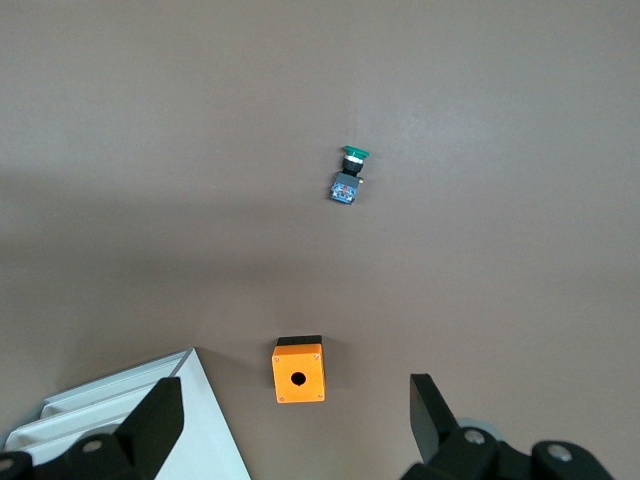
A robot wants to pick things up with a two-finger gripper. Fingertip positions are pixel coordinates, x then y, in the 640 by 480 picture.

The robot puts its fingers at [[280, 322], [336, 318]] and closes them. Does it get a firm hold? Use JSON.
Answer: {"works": false, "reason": "misses"}

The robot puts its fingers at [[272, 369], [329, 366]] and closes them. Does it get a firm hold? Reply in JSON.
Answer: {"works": true}

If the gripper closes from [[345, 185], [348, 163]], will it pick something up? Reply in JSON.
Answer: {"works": false, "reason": "too_narrow"}

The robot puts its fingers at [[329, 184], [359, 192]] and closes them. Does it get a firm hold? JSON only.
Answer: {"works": true}

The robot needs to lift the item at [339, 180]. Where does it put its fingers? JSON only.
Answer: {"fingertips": [[331, 169], [368, 181]]}

